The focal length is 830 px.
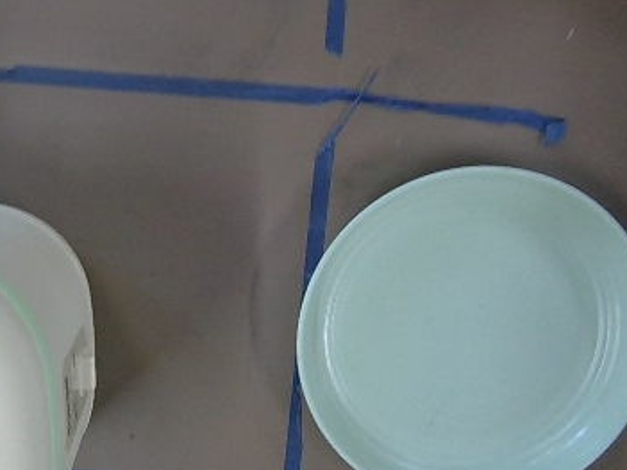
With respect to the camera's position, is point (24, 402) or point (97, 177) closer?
point (24, 402)

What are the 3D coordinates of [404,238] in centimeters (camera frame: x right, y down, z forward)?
(5.0, 0.2, 46.3)

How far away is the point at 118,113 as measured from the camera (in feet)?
1.478

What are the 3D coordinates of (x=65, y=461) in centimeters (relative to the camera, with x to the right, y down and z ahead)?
(-10.4, 9.5, 33.9)

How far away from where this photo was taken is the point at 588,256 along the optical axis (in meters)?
0.475

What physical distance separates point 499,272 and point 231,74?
0.187 metres

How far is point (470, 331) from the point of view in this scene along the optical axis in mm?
482

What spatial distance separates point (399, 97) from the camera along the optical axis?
46.2cm

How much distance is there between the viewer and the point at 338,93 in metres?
0.459

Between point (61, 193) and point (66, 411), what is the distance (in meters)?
0.156

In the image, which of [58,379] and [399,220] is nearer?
[58,379]

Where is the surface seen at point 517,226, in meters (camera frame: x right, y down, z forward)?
(0.113, -0.005, 0.471)

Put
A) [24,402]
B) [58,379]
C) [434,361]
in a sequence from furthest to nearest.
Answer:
[434,361] → [58,379] → [24,402]

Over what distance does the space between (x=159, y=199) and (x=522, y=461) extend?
26.1cm

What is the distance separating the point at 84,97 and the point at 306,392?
20.5cm

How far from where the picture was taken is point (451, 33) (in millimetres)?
458

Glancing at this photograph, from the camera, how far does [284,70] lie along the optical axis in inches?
17.87

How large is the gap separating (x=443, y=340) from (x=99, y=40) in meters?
0.257

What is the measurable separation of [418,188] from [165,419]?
201 millimetres

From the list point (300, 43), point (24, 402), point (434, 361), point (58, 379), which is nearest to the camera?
point (24, 402)

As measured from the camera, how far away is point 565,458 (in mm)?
495

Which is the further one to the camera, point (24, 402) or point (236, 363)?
point (236, 363)

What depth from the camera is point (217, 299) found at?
476 mm
